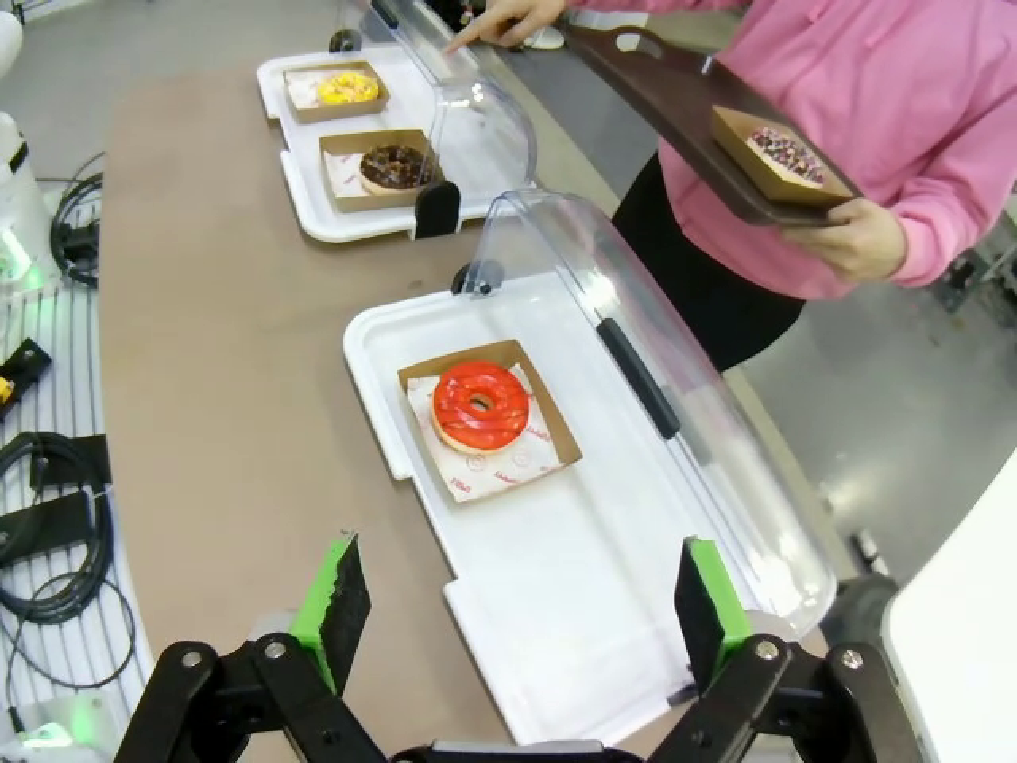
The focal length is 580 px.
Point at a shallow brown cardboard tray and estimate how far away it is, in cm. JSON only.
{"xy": [369, 107], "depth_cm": 75.3}
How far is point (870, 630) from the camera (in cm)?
105.8
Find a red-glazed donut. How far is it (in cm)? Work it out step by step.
Location: (482, 404)
Opposite edges: (433, 407), (528, 407)
Size in pixels = 528 - 433 = 95 px
Real size: about 8.8 cm
Depth = focal length * real size / size in pixels = 580 * 8.8 / 95 = 53.7 cm
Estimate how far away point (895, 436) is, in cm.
201.3
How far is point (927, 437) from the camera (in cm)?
206.7
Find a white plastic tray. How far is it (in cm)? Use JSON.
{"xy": [563, 563], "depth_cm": 49.2}
